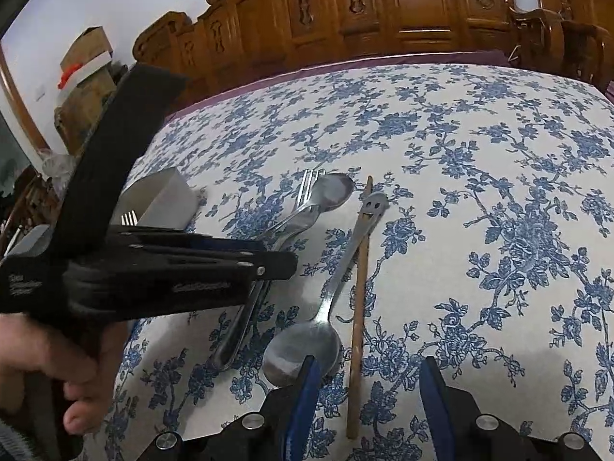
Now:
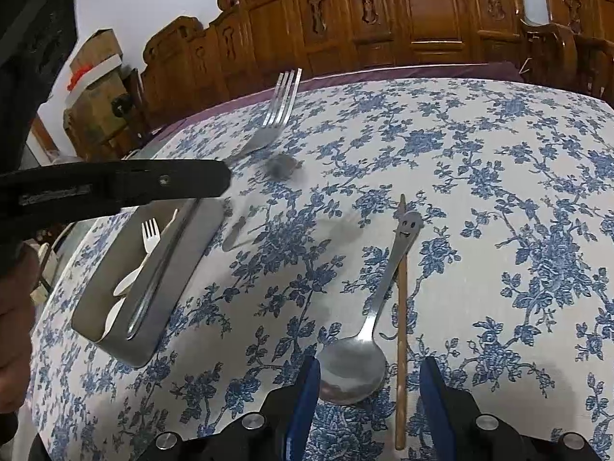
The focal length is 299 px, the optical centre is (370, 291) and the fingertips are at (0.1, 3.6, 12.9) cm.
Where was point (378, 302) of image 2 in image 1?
[336, 284]
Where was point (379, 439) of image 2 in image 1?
[331, 427]
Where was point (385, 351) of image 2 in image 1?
[341, 334]
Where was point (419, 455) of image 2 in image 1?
[372, 445]
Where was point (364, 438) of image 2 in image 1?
[316, 425]
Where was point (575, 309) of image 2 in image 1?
[551, 291]
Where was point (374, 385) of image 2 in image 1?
[325, 370]
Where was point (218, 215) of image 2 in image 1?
[193, 205]
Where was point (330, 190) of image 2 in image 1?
[299, 175]
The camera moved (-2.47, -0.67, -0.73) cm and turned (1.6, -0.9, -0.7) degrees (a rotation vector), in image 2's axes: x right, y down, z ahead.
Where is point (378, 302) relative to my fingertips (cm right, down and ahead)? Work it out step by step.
Same point in image 1: (336, 284)
Lens distortion: small
Without the rotation = (336, 284) rotated by (-1.6, 0.9, 0.7) degrees = (341, 292)
Disparity in x = 341 − 378 = -37 px
Pixels from centre = 341 − 370 = -29 px
Depth = (focal length × move right − pixels from centre × move ahead) / disparity = (299 × (-2.47) − (-29) × (-0.73)) / (-37) = (-738.53 − 21.17) / (-37) = -759.7 / (-37) = 20.5 cm
Right of the camera = (x − centre x) × depth / focal length = (378 − 370) × 20.5 / 299 = 0.5 cm
Down from the camera = (y − centre y) × depth / focal length = (302 − 291) × 20.5 / 299 = 0.8 cm
Offset = (right, down, depth) − fingertips = (0.5, 0.8, 20.5) − (0.1, 3.6, 12.9) = (0.4, -2.8, 7.6) cm
Would the fingertips close on that exact spot? no
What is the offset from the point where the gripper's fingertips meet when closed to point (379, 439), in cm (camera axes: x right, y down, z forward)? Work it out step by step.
Same point in image 1: (331, 427)
Lens distortion: too large to triangulate
Depth ≈ 15.4 cm
Right of the camera ≈ 0.5 cm
Down from the camera ≈ 8.3 cm
Offset = (right, down, depth) − fingertips = (0.5, 8.3, 15.4) − (0.1, 3.6, 12.9) = (0.4, 4.7, 2.5) cm
Would the fingertips close on that exact spot? no
